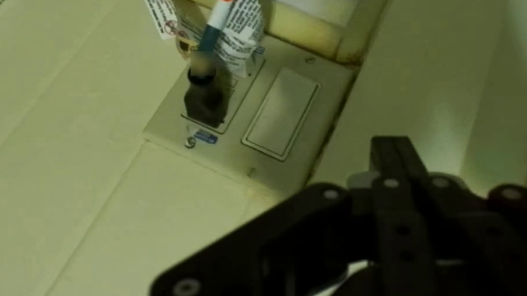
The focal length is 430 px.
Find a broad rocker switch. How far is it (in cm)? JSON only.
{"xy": [282, 114], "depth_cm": 30.0}
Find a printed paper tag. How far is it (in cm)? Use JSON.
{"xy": [243, 26], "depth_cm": 25.0}
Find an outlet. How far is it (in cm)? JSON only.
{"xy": [238, 96], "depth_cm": 30.2}
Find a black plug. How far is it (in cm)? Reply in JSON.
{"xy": [207, 104], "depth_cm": 26.8}
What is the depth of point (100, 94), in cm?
29.9
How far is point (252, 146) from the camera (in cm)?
28.9
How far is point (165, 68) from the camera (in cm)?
31.1
